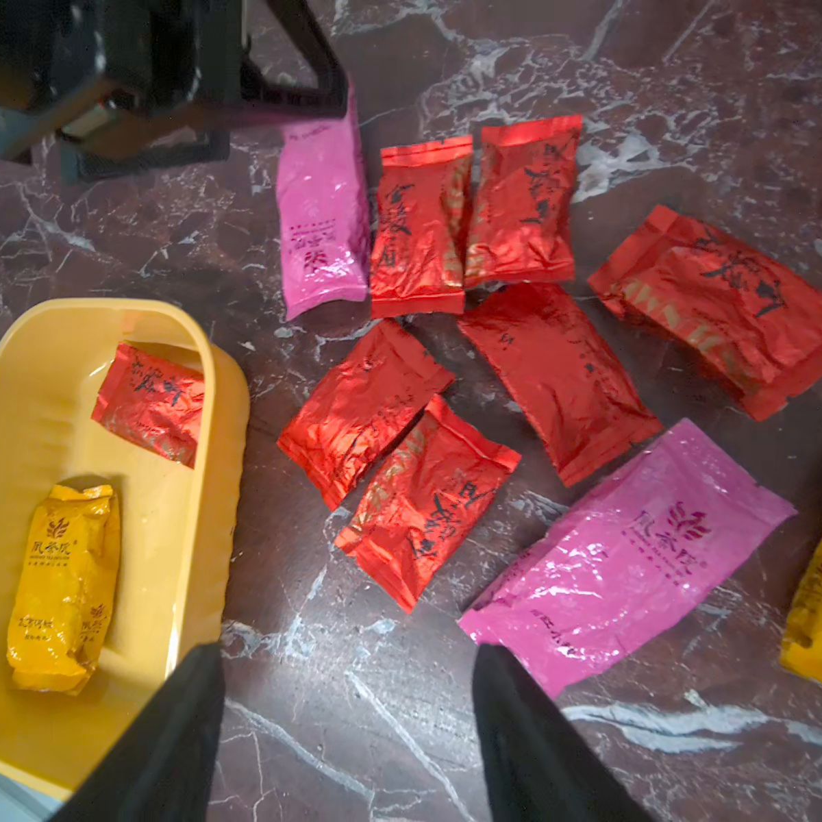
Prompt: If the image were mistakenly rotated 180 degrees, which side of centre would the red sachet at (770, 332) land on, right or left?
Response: left

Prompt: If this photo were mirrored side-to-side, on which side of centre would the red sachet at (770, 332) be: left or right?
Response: left

